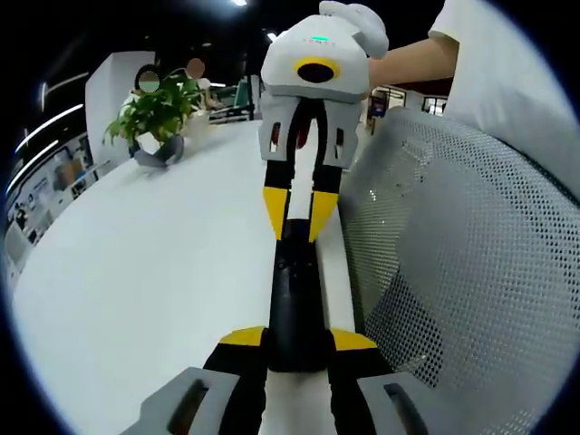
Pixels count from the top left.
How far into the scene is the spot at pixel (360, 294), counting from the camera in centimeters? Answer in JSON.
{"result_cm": 18.2}
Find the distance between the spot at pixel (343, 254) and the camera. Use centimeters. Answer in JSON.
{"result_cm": 18.8}
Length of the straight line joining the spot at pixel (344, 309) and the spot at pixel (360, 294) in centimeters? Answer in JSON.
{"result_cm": 4.9}
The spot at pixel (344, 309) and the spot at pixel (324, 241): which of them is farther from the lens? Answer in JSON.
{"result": "spot at pixel (324, 241)"}
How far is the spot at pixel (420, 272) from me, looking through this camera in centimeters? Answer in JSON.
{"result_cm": 13.8}
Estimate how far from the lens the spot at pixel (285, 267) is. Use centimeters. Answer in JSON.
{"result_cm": 16.0}
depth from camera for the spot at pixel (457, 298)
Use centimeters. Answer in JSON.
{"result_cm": 9.9}
